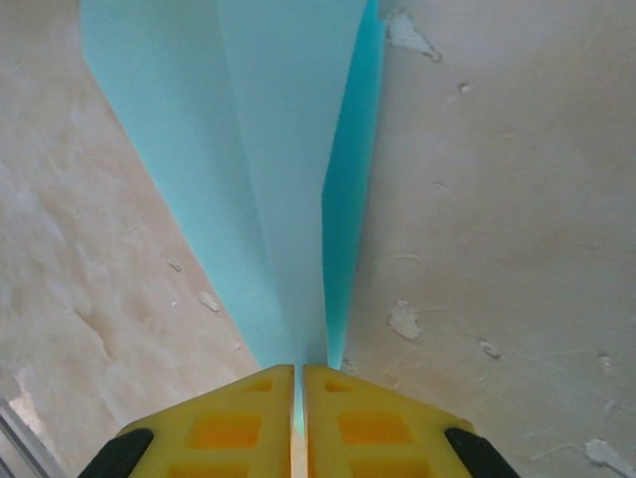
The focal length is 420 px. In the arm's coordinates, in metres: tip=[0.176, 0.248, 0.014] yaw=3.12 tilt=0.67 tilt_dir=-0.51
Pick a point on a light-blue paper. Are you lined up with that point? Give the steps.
Light-blue paper: at (221, 68)
Spot straight below the gripper: (315, 374)
Offset right in the image ≈ -0.024 m
Offset up in the image ≈ 0.073 m
Image right, in the arm's axes = (cos(yaw), sin(yaw)) = (cos(3.12), sin(3.12)) = (-1.000, 0.022)
Image up, in the arm's axes = (-sin(yaw), cos(yaw)) = (-0.022, -1.000)
Move = offset right × image right + offset up × image up = -0.024 × (-1.000, 0.022) + 0.073 × (-0.022, -1.000) = (0.022, -0.074) m
Target = tip + move = (0.176, 0.248) + (0.022, -0.074) = (0.198, 0.174) m
Length of the move = √(0.022² + (-0.074)²) = 0.077 m
Lined up (within 0.02 m)? 0.077 ≥ 0.02, so no
